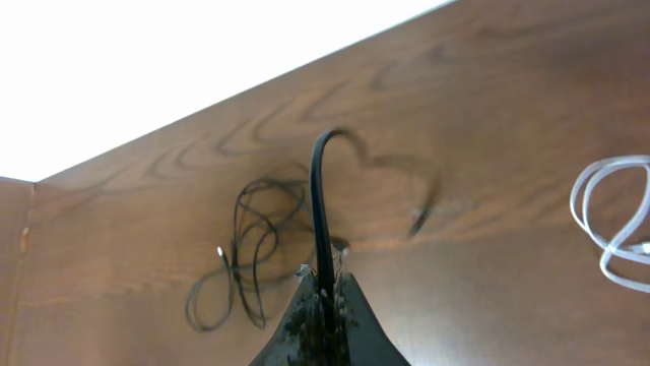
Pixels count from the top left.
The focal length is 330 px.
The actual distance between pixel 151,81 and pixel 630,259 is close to 735mm.
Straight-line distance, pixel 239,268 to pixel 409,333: 299mm.
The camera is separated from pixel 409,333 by 431mm.
